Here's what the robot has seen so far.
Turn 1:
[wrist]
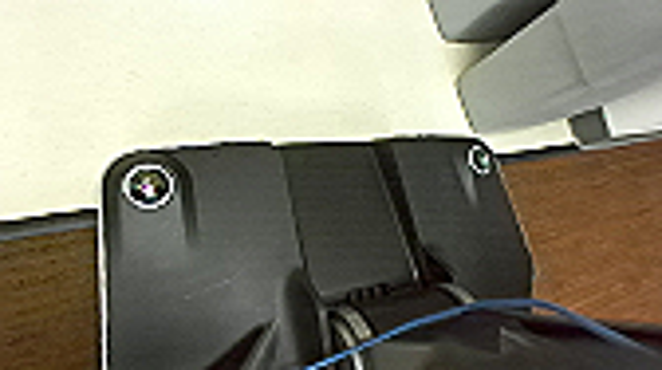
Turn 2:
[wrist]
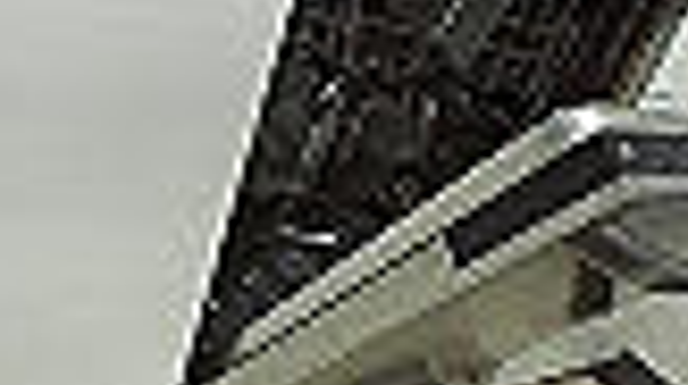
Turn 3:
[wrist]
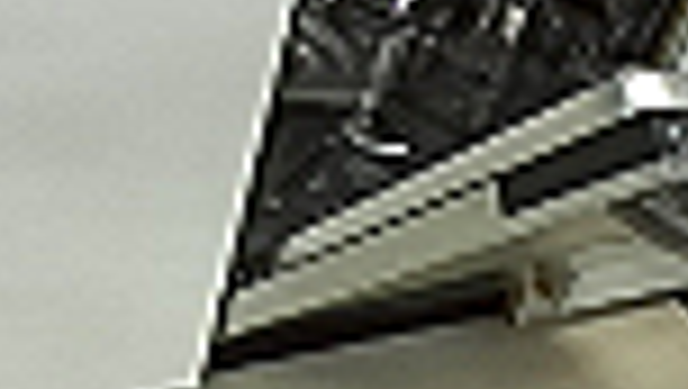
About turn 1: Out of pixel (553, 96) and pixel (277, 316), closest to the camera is pixel (277, 316).
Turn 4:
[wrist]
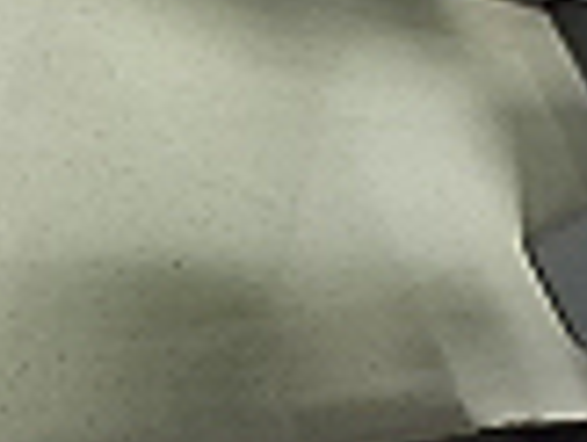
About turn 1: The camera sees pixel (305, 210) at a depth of 53 cm.
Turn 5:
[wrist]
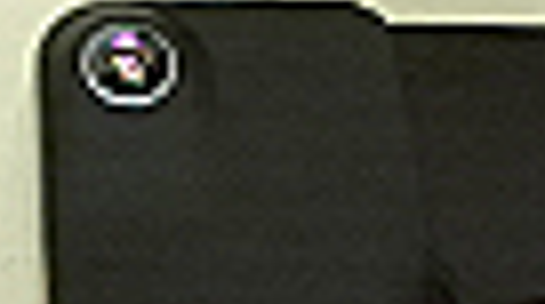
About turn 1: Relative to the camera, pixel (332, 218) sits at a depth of 54 cm.
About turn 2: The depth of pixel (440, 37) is 91 cm.
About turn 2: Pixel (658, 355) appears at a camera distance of 159 cm.
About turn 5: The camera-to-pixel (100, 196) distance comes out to 45 cm.
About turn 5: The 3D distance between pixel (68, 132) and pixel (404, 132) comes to 20 cm.
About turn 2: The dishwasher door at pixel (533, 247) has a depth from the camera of 57 cm.
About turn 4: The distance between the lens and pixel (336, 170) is 93 cm.
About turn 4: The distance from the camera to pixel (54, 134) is 69 cm.
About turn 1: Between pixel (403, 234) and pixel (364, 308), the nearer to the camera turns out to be pixel (364, 308).
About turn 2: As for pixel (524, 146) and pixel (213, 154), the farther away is pixel (213, 154).
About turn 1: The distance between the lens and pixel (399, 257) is 56 cm.
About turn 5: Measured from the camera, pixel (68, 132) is 46 cm away.
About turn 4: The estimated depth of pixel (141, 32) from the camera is 83 cm.
